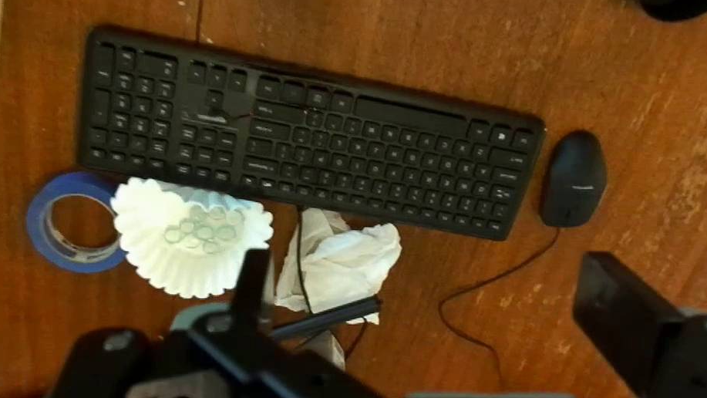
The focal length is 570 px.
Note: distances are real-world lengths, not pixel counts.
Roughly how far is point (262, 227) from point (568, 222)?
12.82 inches

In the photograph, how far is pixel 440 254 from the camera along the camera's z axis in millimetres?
647

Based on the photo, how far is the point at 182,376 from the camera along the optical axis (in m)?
0.11

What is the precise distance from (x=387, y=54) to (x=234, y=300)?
45.2cm

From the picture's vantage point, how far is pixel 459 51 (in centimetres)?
55.0

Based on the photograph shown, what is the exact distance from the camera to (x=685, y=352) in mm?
104

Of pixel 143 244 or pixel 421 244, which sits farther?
pixel 421 244

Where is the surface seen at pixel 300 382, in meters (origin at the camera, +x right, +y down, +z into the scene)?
(-0.009, 0.029, 0.089)

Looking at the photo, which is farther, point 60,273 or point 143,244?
point 60,273

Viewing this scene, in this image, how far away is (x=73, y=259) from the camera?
0.59 metres

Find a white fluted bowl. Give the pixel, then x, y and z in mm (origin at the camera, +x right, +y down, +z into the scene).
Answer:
(165,262), at (-201, 68, 590)

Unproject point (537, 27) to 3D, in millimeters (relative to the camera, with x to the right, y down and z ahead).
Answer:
(172, -161, 549)

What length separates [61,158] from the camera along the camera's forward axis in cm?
55.6

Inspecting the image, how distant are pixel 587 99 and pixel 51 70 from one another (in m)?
0.52

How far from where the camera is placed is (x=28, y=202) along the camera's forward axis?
0.57m

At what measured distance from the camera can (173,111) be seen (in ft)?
1.73

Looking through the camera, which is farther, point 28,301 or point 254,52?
point 28,301
